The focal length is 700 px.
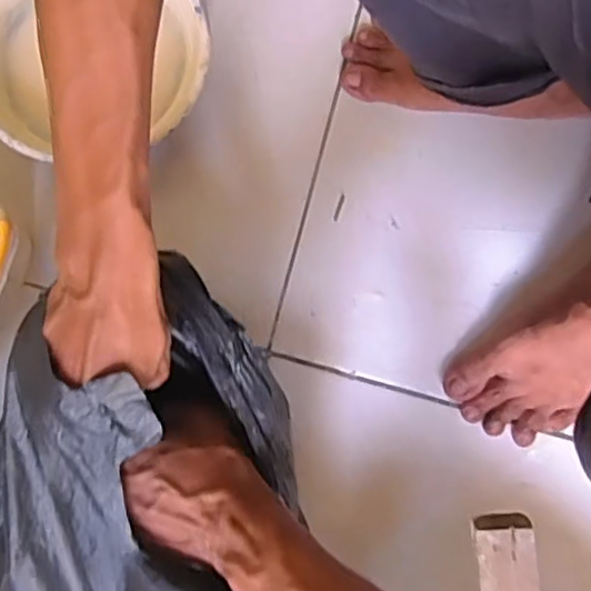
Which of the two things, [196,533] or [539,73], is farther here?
[539,73]

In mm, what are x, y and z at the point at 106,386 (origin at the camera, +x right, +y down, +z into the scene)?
(-101, 47, 370)

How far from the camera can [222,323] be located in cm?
40.1

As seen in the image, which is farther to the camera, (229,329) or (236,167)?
(236,167)

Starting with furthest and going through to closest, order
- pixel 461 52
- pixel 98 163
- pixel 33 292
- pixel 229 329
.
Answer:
1. pixel 33 292
2. pixel 461 52
3. pixel 229 329
4. pixel 98 163

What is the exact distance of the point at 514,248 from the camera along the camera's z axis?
2.025 feet

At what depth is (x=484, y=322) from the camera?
60.6 centimetres

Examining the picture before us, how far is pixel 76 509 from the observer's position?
1.302 ft

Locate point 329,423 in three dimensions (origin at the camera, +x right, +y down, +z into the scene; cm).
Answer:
(2.7, 10.4, 59.3)

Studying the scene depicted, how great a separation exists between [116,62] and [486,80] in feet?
1.058

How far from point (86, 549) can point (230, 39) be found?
0.433 meters

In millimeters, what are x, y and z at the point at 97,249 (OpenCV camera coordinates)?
(-100, -24, 345)

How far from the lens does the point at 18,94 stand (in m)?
0.573

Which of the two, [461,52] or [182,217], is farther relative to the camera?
[182,217]

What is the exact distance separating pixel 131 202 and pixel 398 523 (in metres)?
0.380

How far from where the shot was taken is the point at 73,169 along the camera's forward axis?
13.06 inches

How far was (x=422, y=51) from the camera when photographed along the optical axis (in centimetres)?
51.5

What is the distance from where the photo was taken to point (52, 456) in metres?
0.386

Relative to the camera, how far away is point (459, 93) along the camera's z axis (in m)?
0.550

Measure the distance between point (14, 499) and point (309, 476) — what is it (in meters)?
0.246

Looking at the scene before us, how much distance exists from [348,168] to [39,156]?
0.857ft

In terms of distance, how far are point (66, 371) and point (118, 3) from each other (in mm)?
193

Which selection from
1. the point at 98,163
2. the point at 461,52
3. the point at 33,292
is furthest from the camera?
the point at 33,292
